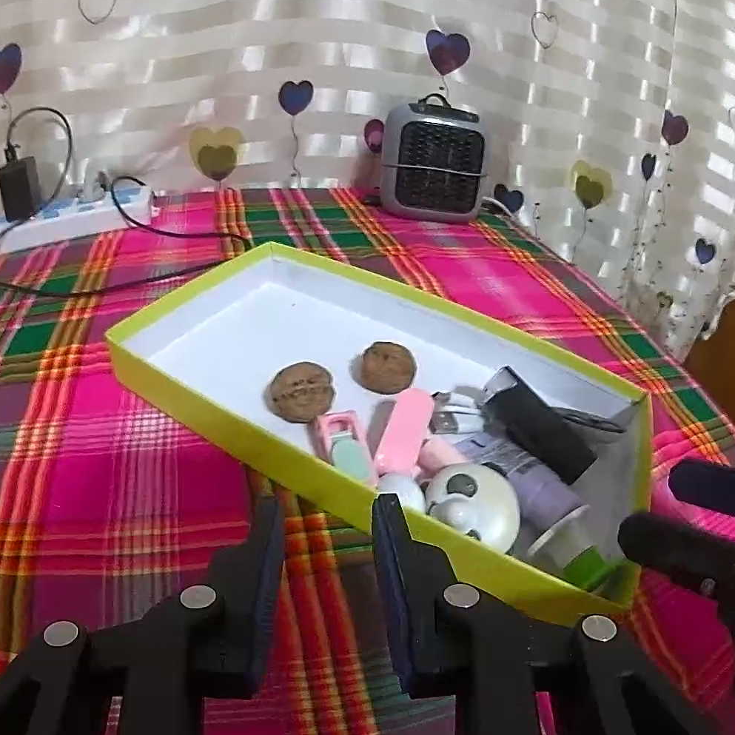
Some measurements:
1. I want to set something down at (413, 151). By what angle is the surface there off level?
85 degrees
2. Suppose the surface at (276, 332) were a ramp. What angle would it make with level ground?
1 degree
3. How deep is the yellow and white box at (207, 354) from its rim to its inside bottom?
0.031 meters
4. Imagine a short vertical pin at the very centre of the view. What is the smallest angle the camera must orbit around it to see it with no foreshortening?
38 degrees
